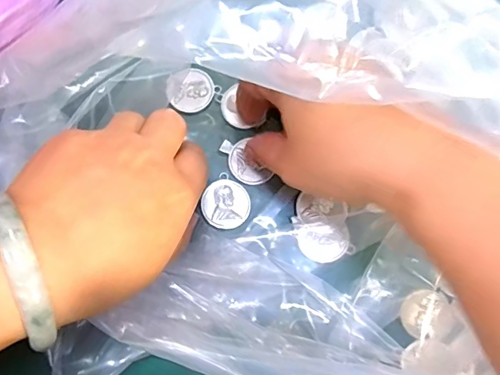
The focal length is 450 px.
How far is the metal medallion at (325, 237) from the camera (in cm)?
26.0
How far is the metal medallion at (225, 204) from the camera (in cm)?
26.5
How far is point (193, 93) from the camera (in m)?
0.279
